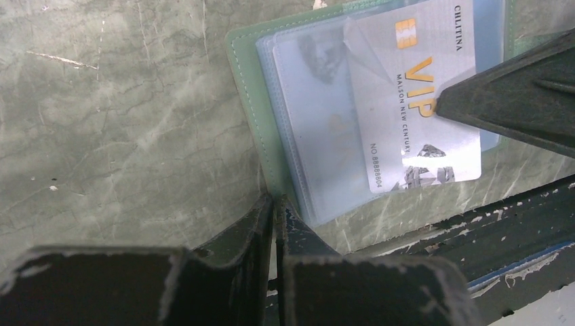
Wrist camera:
- From the viewpoint of this shot, is pixel 283,91 under 8 centimetres away?
- Nope
- Tell me the distance from the viewpoint to pixel 26,121. Tell me briefly.
- Roughly 11.0 centimetres.
- depth from camera for pixel 333,302
Tell me briefly.
- Its depth is about 3.1 centimetres.
- Distance, pixel 333,302 to pixel 283,91? Tell me briefly.
- Estimated: 10.5 centimetres.
- Please identify which of pixel 103,151 and pixel 550,202 is nearest the camera. Tell me briefly.
- Pixel 103,151 is closest.
